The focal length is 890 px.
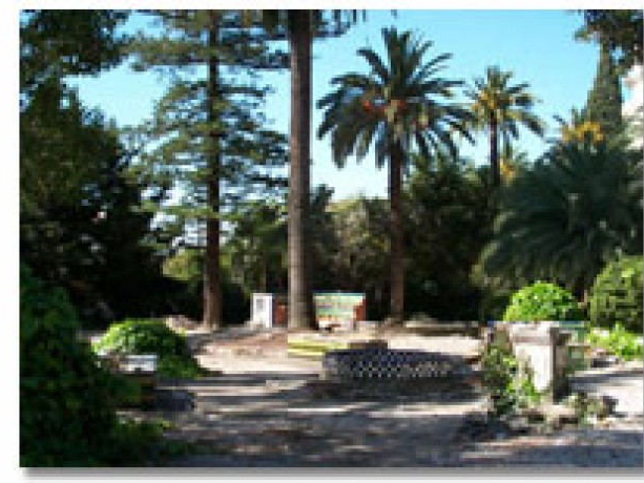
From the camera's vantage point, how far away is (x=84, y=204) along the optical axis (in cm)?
763

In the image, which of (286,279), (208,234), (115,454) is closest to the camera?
(115,454)

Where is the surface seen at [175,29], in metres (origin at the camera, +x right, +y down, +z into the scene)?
(-1.41, -2.05, 8.64)

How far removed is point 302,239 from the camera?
10.5 meters

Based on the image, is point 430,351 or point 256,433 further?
point 430,351

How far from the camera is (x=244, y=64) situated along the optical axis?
9.47 metres

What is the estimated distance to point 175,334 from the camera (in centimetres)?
804

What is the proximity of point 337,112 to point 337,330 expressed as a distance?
2416 millimetres

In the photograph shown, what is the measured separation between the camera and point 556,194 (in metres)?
8.48

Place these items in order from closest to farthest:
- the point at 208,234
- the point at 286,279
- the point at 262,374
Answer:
the point at 262,374
the point at 208,234
the point at 286,279

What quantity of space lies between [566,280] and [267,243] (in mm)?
3759

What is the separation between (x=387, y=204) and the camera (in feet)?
42.2

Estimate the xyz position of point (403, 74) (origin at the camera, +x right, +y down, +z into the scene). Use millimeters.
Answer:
(812, -1660, 8823)

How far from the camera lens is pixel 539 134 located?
8.10 metres

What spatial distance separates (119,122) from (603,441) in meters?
4.82

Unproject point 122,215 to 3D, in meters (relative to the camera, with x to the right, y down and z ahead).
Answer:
(-1.75, -0.23, 7.80)

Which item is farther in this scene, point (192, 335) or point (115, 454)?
point (192, 335)

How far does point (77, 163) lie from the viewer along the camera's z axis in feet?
25.5

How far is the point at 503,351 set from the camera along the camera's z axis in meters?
7.69

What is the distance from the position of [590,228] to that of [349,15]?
114 inches

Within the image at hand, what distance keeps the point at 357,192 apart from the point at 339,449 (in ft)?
13.1

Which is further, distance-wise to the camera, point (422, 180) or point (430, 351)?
point (422, 180)

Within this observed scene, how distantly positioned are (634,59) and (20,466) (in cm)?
572
